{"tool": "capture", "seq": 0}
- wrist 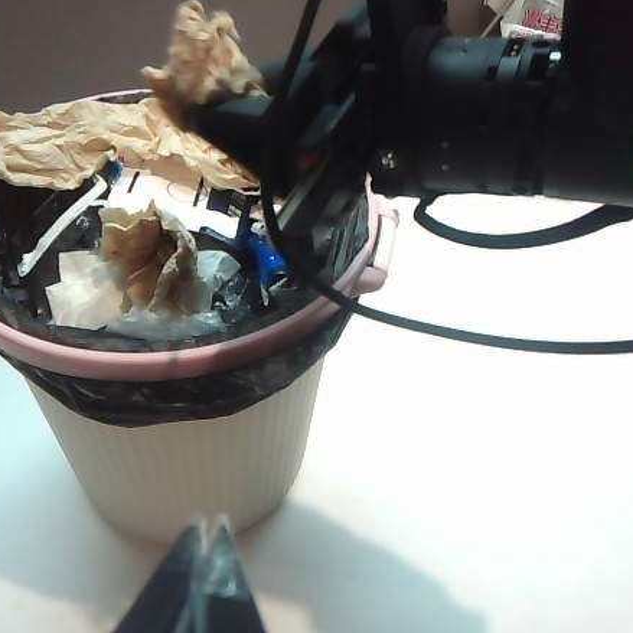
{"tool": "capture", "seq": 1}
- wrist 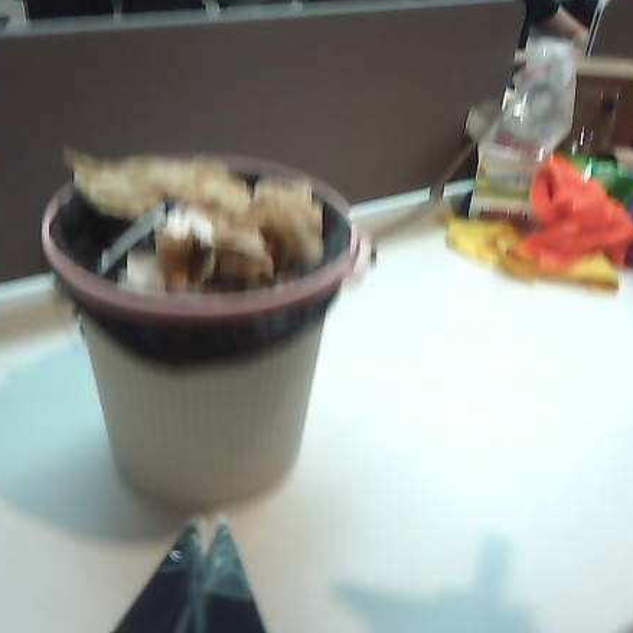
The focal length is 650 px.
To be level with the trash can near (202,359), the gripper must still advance 31.1 centimeters.
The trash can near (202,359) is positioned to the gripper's left.
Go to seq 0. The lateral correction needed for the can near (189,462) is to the left.
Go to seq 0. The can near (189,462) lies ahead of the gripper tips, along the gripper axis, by 22.7 centimeters.
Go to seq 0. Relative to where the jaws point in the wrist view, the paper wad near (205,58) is 2.9 centimeters up.
